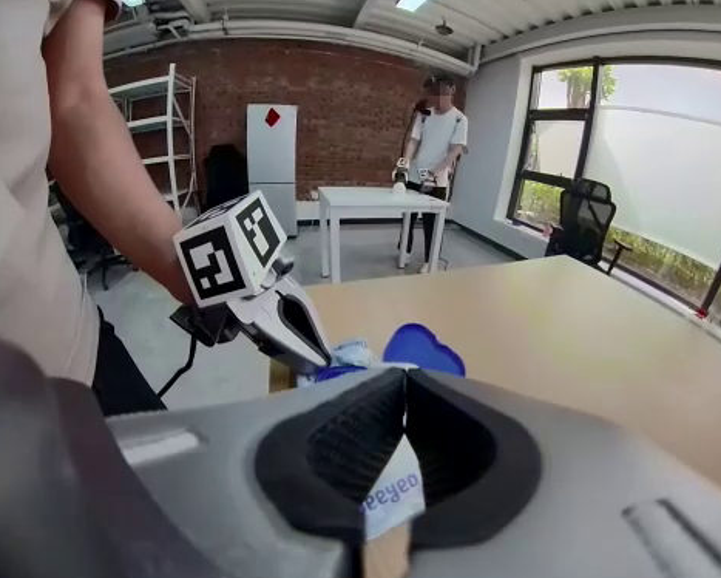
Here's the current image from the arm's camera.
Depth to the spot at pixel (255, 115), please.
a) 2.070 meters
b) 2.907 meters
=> a)
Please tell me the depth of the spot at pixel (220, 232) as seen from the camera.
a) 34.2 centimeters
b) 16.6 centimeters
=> b)
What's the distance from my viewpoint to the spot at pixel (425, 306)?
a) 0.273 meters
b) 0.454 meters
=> b)
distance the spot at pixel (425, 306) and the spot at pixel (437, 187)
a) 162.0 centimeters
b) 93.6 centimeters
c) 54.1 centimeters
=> a)
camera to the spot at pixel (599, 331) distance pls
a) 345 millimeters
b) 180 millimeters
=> a)
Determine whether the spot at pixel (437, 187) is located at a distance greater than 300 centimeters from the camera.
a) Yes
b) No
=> b)
